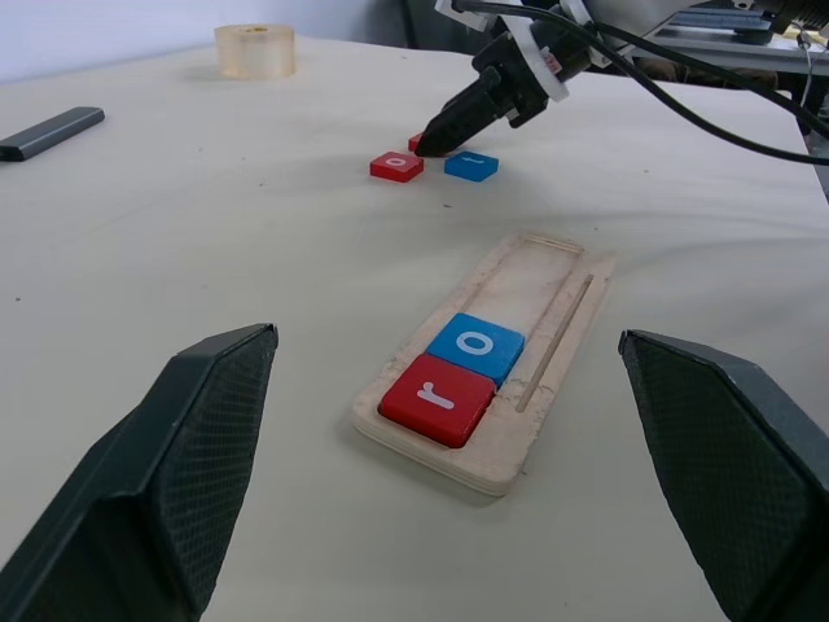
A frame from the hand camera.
Prompt: Any idea how wide the blue block @ (479, 346) is in cm?
Response: 3.0 cm

Prompt: I'd like the distance from the camera to the blue block @ (479, 346).
A) 27.4 cm
B) 12.9 cm
C) 8.9 cm
D) 18.8 cm
Response: D) 18.8 cm

